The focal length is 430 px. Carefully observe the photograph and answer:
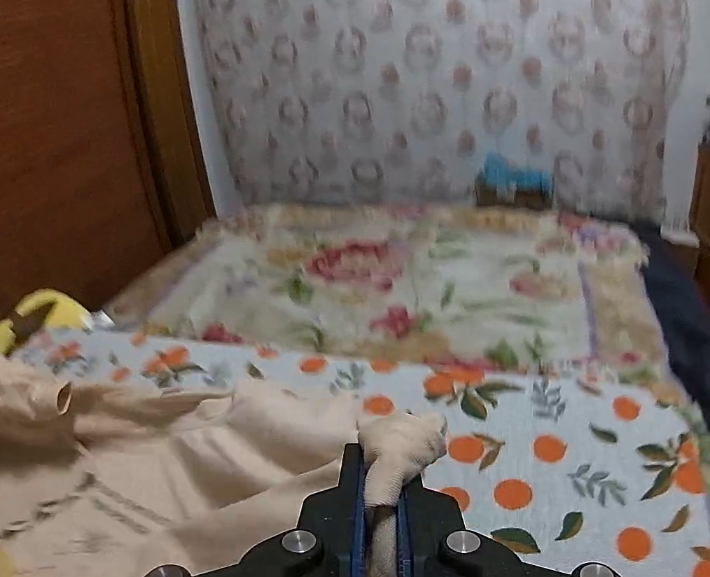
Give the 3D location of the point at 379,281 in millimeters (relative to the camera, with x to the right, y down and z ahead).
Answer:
(55, -15, 971)

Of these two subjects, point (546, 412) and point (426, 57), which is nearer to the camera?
point (546, 412)

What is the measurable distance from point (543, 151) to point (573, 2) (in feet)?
2.295

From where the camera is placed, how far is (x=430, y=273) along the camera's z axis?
975 mm

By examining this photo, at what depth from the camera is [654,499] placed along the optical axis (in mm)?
175

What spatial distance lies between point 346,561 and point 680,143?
2079 mm

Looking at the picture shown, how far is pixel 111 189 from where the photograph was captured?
3.570ft

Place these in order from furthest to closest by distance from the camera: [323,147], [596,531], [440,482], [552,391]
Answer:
[323,147] > [552,391] > [440,482] > [596,531]

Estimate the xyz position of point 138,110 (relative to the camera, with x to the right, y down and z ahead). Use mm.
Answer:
(-660, -558, 1130)

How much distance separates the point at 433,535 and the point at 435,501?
1.1cm

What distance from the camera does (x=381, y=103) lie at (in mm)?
1814

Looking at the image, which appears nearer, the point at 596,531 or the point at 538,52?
the point at 596,531

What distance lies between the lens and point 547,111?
1.600 metres

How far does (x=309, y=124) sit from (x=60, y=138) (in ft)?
4.124

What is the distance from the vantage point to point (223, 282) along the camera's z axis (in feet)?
3.447

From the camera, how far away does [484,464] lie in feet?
0.721

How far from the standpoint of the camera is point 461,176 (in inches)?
73.37

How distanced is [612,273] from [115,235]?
131.7 cm

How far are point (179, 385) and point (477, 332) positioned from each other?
57.2 centimetres

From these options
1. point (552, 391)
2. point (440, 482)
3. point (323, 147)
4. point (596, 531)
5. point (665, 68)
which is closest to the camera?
point (596, 531)

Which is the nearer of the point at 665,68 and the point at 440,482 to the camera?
the point at 440,482

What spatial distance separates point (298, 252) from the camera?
1176 millimetres

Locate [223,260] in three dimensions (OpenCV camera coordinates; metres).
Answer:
(-0.356, -0.081, 1.147)
